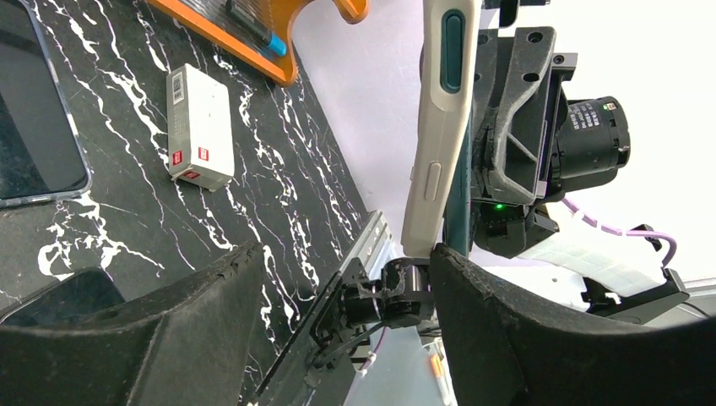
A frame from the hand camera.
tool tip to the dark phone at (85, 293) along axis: 0.032 meters.
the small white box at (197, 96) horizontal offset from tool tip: Left by 0.151 meters.
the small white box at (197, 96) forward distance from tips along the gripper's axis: 0.234 meters.
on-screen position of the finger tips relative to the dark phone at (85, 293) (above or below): Above.
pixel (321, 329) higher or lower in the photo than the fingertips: Lower.
